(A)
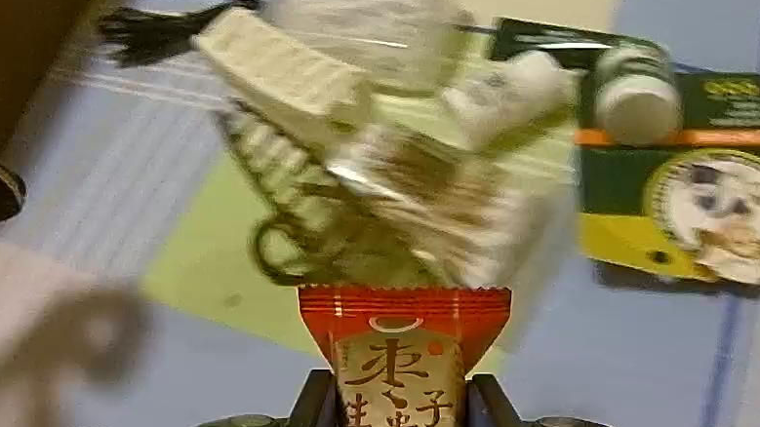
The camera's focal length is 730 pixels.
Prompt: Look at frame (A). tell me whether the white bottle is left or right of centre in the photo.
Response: right

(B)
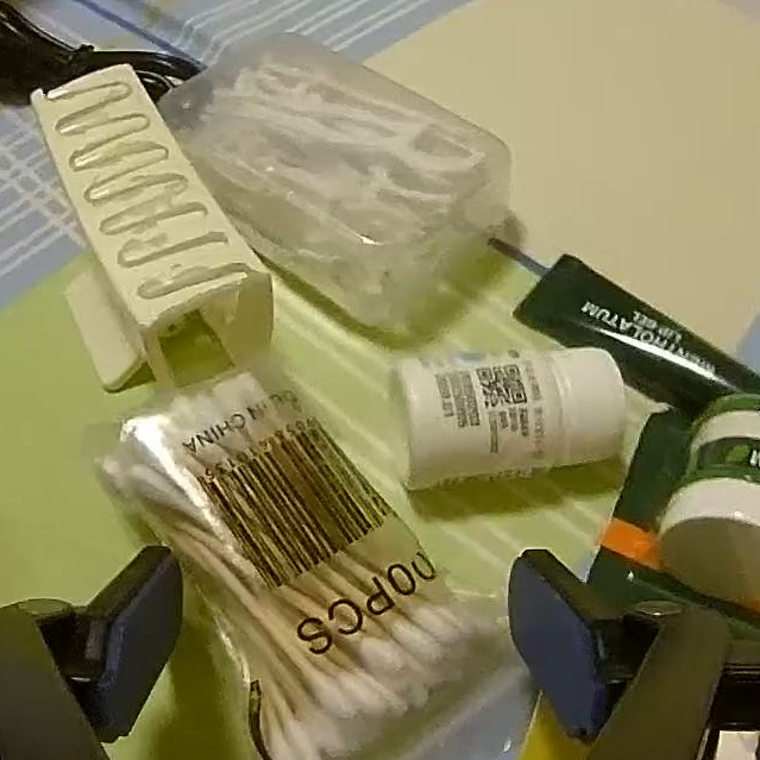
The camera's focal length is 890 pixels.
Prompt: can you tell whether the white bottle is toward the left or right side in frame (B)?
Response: right

